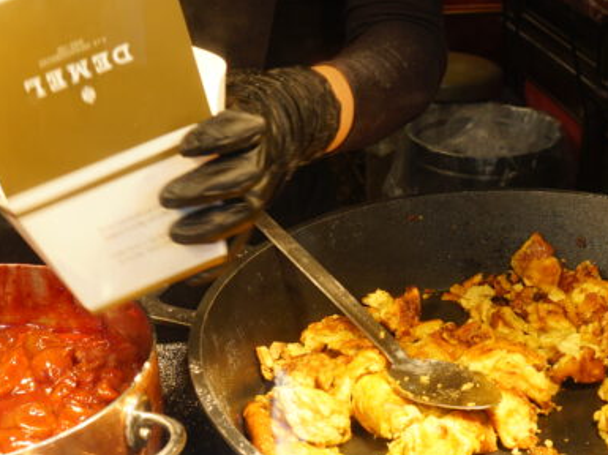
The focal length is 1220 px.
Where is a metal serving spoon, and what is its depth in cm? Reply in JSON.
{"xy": [401, 367], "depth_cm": 90.7}
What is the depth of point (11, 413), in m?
0.754
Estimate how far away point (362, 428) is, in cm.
90.7
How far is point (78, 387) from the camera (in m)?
0.773
